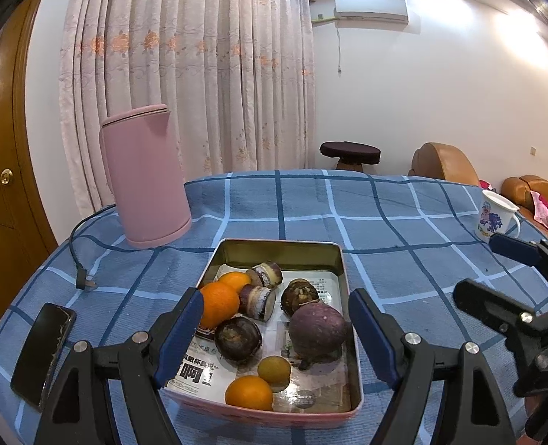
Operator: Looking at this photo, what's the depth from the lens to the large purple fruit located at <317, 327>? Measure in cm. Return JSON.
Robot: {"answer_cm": 16.7}
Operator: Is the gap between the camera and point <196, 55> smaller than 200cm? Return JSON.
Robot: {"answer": true}
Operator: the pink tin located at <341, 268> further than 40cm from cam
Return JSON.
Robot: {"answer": false}
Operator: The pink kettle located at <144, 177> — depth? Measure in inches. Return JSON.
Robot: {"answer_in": 12.0}
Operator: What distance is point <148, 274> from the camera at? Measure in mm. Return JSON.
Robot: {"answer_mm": 285}
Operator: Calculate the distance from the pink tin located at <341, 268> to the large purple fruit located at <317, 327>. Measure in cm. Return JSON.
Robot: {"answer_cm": 9.6}
